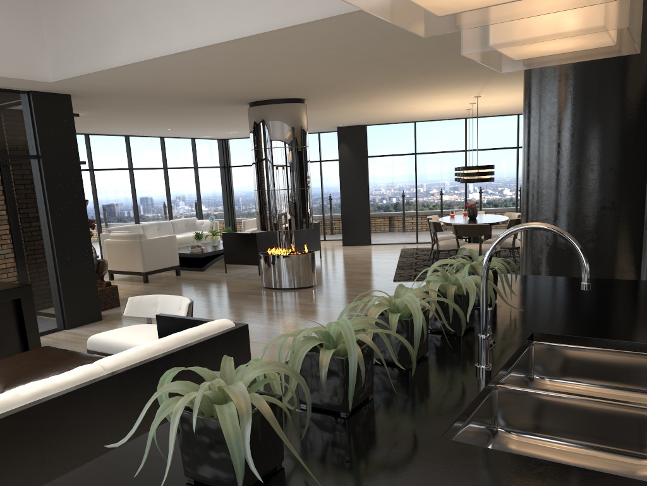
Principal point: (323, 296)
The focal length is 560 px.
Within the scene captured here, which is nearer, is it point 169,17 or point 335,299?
point 169,17

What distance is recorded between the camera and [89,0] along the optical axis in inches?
205

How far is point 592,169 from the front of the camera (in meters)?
3.58

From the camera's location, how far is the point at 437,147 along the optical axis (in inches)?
492

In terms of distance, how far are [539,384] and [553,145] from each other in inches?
87.8

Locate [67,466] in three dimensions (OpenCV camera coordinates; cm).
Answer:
(-116, 77, 253)

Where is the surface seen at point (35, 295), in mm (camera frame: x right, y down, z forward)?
(-3338, -8, 6454)

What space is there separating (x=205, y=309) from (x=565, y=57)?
19.1ft

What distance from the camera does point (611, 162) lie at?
3.59 metres

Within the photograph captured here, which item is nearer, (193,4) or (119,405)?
(119,405)

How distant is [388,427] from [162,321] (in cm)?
293

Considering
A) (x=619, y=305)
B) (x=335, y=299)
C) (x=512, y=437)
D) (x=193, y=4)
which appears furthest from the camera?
(x=335, y=299)

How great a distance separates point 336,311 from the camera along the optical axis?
22.6 ft

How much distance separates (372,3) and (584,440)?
1.27 m

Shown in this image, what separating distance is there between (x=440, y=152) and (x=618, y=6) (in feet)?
36.3

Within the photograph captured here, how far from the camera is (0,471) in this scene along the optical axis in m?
2.28

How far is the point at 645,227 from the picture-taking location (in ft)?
22.6

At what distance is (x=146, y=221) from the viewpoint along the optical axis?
12.6 meters

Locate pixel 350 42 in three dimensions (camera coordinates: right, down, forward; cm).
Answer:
(23, -216, 475)

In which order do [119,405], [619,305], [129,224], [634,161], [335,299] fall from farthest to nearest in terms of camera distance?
[129,224], [335,299], [634,161], [119,405], [619,305]

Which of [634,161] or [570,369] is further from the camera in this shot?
[634,161]

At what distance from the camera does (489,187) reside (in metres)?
12.5

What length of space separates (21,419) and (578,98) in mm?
3557
